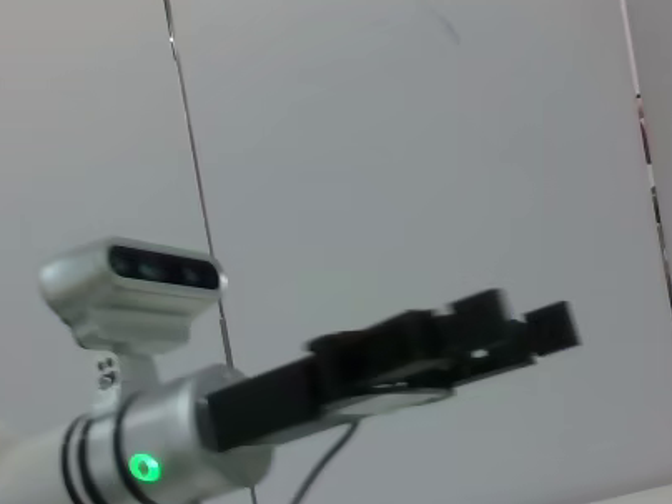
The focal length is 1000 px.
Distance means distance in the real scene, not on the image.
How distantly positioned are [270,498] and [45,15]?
43.2 centimetres

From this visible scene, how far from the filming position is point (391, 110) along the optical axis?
0.874 meters

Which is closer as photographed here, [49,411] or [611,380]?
[49,411]

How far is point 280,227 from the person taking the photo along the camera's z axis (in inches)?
33.27

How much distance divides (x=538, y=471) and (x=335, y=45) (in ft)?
1.344

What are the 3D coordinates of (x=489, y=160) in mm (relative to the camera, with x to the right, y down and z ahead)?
(134, -80, 890)

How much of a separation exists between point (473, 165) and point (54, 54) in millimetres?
363

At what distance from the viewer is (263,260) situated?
84.0cm

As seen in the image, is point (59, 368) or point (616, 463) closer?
point (59, 368)

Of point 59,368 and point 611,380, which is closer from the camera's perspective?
point 59,368

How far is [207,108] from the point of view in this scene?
33.05 inches

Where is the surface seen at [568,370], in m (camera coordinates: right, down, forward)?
(0.205, 0.105, 0.895)

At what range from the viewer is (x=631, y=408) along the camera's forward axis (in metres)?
0.906

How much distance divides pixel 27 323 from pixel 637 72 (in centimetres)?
56.9

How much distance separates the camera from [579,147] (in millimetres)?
908

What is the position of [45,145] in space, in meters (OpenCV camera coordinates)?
(-0.233, -0.085, 0.810)

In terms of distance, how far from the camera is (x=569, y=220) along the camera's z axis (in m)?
0.903

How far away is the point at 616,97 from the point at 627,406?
27.6cm

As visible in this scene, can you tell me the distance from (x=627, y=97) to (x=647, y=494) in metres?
0.351

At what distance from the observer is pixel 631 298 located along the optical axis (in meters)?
0.911

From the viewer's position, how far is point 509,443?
2.887ft
